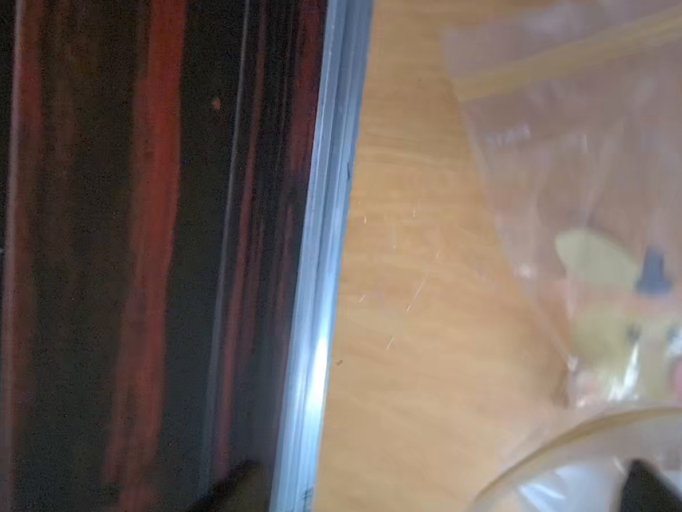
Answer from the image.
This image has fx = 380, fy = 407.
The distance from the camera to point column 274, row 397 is 15.2 inches.
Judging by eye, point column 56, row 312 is 10.1 inches from the camera.
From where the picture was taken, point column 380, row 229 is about 10.5 inches away.
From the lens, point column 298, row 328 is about 13.4 inches away.
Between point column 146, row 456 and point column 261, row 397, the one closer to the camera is point column 146, row 456.
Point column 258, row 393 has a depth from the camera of 14.7 inches.
